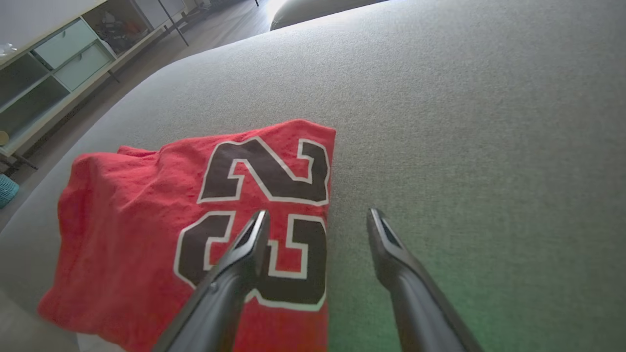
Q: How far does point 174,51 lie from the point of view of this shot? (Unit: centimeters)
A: 195.9cm.
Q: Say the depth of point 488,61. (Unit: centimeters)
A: 17.5cm.
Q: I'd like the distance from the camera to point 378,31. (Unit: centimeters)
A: 25.7cm.
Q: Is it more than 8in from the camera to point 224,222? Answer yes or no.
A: No.
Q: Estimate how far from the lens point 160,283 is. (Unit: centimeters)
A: 11.5cm.
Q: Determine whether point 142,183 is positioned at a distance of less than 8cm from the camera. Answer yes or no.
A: No.
